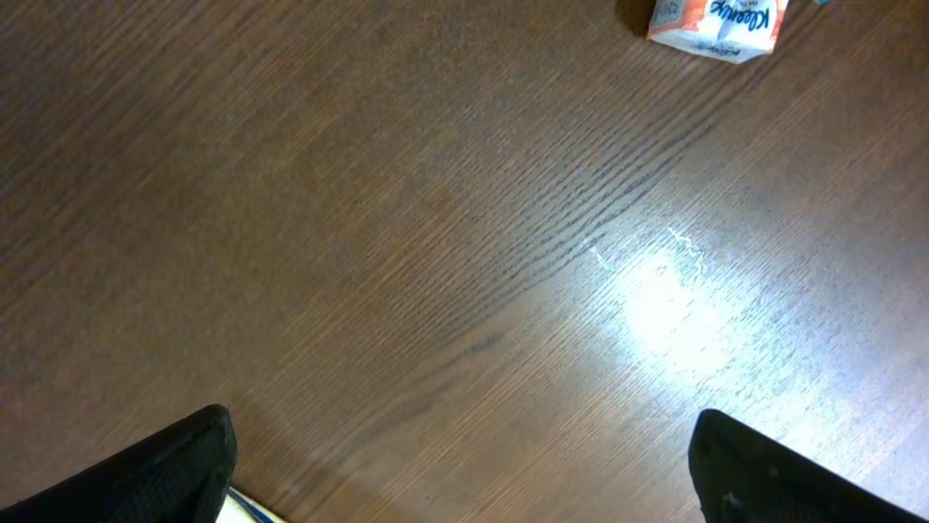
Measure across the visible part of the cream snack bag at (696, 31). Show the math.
Physical size ~ 5.4 cm
Endpoints: (649, 31), (777, 31)
Size in pixels = 777 - 649 = 128 px
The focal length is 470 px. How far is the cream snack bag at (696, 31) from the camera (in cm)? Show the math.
Depth = focal length * physical size / size in pixels = 470 * 5.4 / 128 = 19.8 cm
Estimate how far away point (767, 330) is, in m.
0.287
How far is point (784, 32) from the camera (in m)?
0.246
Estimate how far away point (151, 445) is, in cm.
7.4
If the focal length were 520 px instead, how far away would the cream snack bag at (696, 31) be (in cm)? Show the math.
Depth = focal length * physical size / size in pixels = 520 * 5.4 / 128 = 21.9 cm
